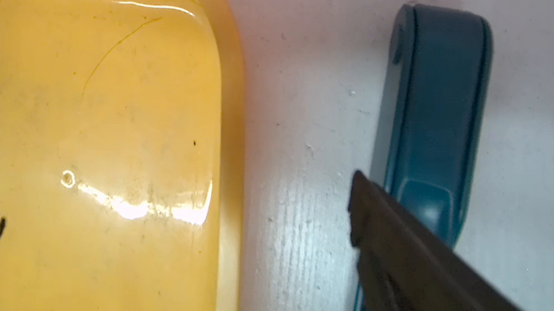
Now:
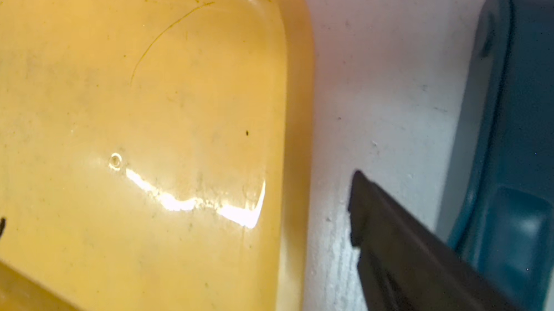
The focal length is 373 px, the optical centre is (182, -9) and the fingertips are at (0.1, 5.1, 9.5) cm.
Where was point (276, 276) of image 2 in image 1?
[219, 278]
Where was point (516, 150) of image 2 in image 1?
[420, 147]
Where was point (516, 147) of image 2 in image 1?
[420, 145]
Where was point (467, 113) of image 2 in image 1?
[384, 114]
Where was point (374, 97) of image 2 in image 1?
[307, 103]
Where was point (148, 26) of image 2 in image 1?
[97, 42]
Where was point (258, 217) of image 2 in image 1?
[205, 222]
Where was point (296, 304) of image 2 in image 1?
[241, 302]
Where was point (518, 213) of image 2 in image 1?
[423, 203]
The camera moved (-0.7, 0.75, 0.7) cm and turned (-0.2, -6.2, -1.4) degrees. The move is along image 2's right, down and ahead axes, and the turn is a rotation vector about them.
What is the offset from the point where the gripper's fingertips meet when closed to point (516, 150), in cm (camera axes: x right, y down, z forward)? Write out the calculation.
Same point in image 1: (420, 147)
Lens distortion: small
With the camera's turn undone = (420, 147) rotated by (0.2, 6.2, 1.4) degrees = (476, 165)
Parallax in x = 476 - 516 = -40 px
Pixels from centre = 476 - 182 = 294 px
Depth = (focal length * move right - pixels from centre * move ahead) / parallax = (373 * (-0.7) - 294 * 0.7) / (-40) = (-261.1 - 205.8) / (-40) = -466.9 / (-40) = 11.7 cm
Right of the camera ≈ 10.5 cm
Down from the camera ≈ 4.7 cm
From the fingertips = (right, down, depth) - fingertips = (10.5, 4.7, 11.7) - (0.1, 5.1, 9.5) = (10.4, -0.4, 2.2) cm
Between the fingers? no
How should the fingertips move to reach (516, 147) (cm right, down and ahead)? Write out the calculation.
Same point in image 1: (420, 145)
Lens distortion: small
With the camera's turn undone = (420, 145) rotated by (0.2, 6.2, 1.4) degrees = (477, 162)
Parallax in x = 477 - 516 = -39 px
Pixels from centre = 477 - 182 = 295 px
Depth = (focal length * move right - pixels from centre * move ahead) / parallax = (373 * (-0.7) - 295 * 0.7) / (-39) = (-261.1 - 206.5) / (-39) = -467.6 / (-39) = 12.0 cm
Right of the camera ≈ 10.8 cm
Down from the camera ≈ 4.7 cm
From the fingertips = (right, down, depth) - fingertips = (10.8, 4.7, 12.0) - (0.1, 5.1, 9.5) = (10.7, -0.4, 2.5) cm
Between the fingers? no
